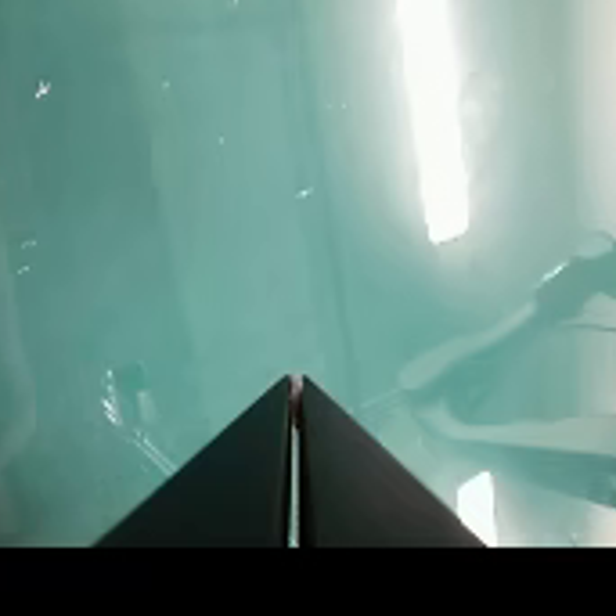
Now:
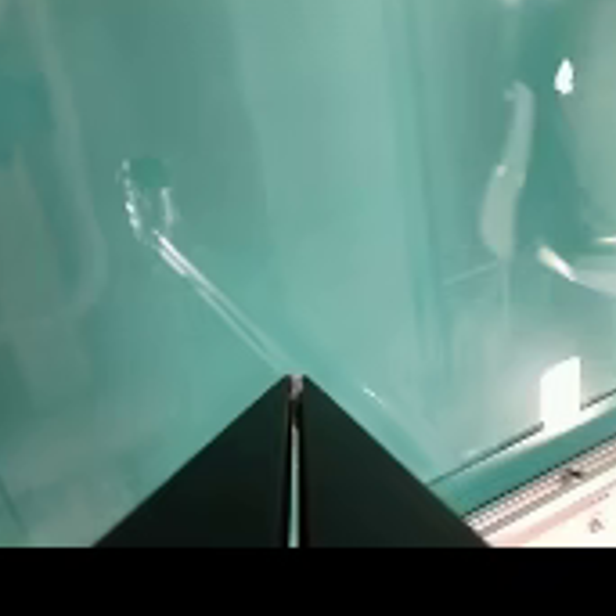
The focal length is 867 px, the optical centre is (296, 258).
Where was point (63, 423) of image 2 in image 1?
out of view
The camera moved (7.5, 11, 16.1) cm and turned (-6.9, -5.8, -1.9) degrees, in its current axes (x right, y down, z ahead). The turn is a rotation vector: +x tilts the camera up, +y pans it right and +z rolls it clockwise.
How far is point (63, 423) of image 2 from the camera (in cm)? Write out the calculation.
Match in image 1: out of view, so can't triangulate
Depth by eye ≈ 32.1 cm
